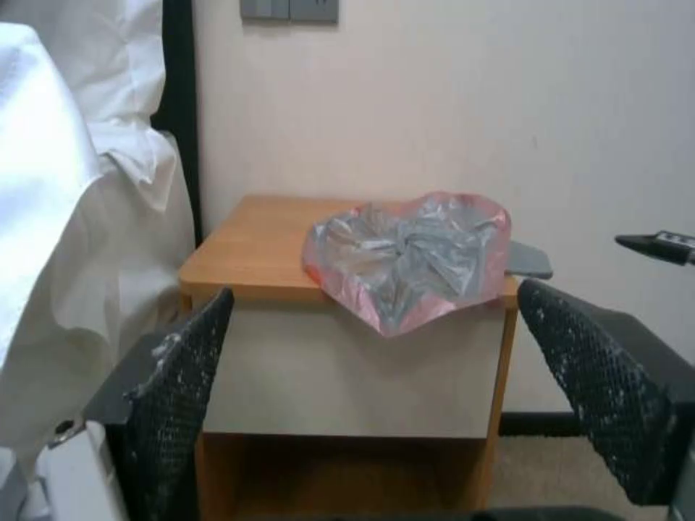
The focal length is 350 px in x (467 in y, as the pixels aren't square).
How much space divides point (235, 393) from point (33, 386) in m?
0.243

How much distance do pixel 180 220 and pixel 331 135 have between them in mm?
296

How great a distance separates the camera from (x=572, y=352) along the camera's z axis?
0.319ft

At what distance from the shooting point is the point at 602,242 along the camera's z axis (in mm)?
763

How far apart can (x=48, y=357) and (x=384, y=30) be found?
60.5 centimetres

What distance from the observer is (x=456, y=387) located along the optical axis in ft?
1.483

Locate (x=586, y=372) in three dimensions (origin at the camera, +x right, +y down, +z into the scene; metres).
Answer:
(0.063, 0.021, 0.092)

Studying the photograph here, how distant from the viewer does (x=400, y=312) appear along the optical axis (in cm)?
34.7

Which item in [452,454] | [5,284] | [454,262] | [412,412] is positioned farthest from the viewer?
[452,454]

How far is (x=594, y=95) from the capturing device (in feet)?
2.217

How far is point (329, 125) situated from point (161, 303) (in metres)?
0.381

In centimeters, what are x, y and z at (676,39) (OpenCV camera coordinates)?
(61.3, -31.6, 65.1)

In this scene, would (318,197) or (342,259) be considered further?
(318,197)

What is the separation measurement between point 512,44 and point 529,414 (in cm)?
64.8

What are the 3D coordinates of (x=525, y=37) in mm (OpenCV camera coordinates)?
(328, -314, 642)

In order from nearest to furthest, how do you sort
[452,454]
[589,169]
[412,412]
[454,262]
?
[454,262]
[412,412]
[452,454]
[589,169]

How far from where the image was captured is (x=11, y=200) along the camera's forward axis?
0.367 ft

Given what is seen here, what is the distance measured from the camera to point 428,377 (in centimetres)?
44.6

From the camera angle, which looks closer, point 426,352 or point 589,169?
point 426,352

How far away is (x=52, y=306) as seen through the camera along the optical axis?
0.644ft

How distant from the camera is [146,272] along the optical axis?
44.8cm

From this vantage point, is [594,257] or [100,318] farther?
[594,257]

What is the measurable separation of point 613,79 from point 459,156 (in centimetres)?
30.9
